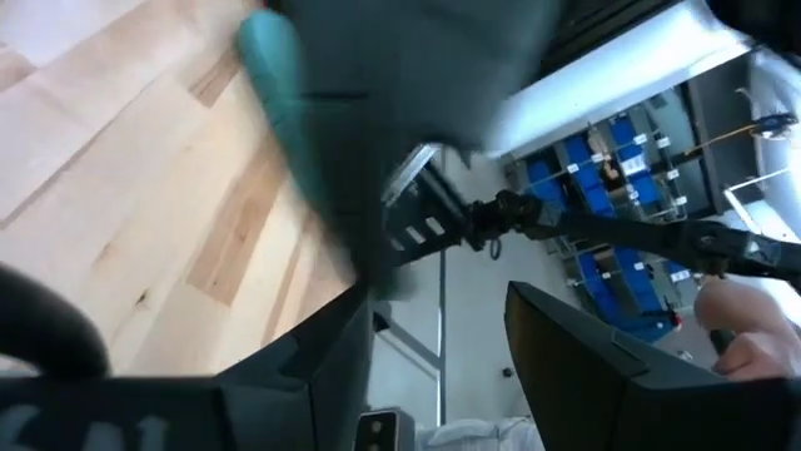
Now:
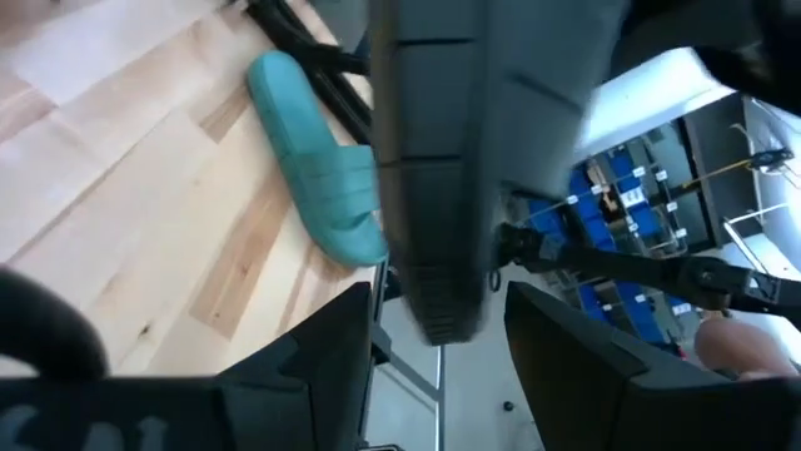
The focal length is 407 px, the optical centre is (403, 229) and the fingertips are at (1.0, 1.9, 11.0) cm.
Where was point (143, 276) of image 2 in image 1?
[137, 244]
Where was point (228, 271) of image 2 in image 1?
[225, 238]
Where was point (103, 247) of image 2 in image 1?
[94, 215]
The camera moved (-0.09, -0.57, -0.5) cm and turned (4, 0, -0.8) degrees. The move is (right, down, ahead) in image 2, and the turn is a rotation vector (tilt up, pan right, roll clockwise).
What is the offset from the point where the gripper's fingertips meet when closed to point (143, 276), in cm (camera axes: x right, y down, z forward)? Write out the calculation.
In image 1: (137, 244)
Lens distortion: small
Without the rotation = (137, 244) rotated by (-4, 0, 0.8) degrees = (135, 269)
Shift in x = 135 − 143 = -8 px, too small to triangulate
Estimated depth ≈ 26.7 cm
Right of the camera ≈ -17.3 cm
Down from the camera ≈ 3.1 cm
Offset = (right, down, depth) − fingertips = (-17.3, 3.1, 26.7) − (1.0, 1.9, 11.0) = (-18.3, 1.2, 15.7) cm
Between the fingers? no
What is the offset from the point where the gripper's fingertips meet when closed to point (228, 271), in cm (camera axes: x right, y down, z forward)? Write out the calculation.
In image 1: (225, 238)
Lens distortion: small
Without the rotation = (225, 238) rotated by (-4, 0, 0.8) degrees = (224, 264)
Shift in y = 264 − 271 = -7 px, too small to triangulate
Estimated depth ≈ 32.6 cm
Right of the camera = (x − centre x) × depth / focal length = (228 − 403) × 32.6 / 407 = -14.0 cm
Down from the camera = (y − centre y) × depth / focal length = (271 − 229) × 32.6 / 407 = 3.4 cm
Offset = (right, down, depth) − fingertips = (-14.0, 3.4, 32.6) − (1.0, 1.9, 11.0) = (-15.0, 1.5, 21.6) cm
Between the fingers? no
